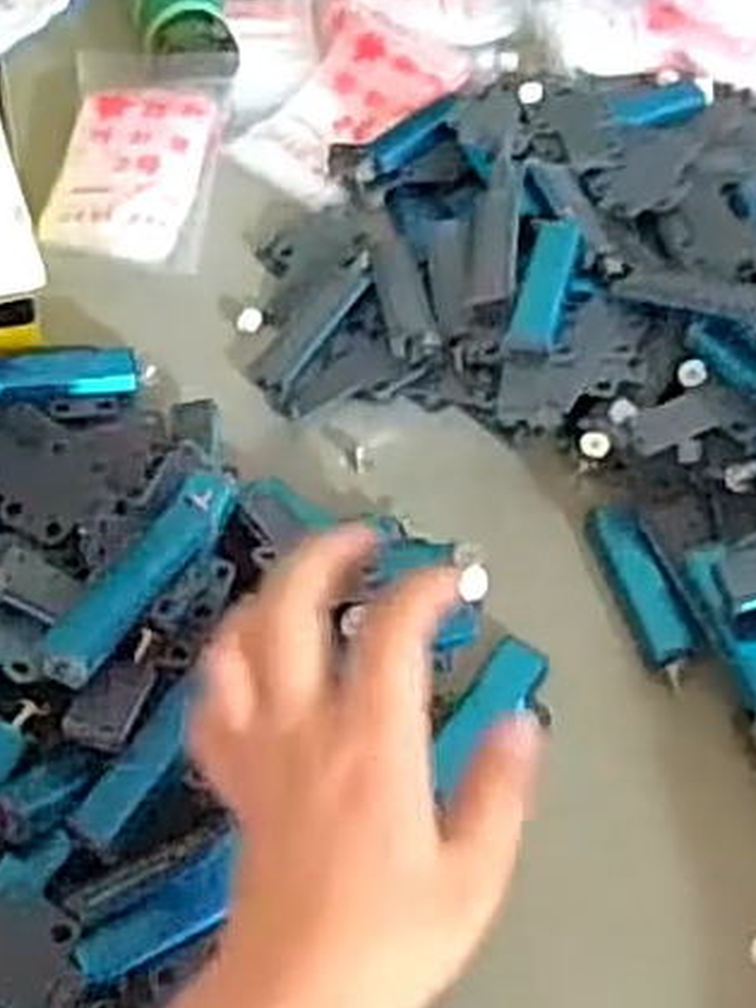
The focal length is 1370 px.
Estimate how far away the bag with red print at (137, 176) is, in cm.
70.7
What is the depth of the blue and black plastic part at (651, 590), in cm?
55.5
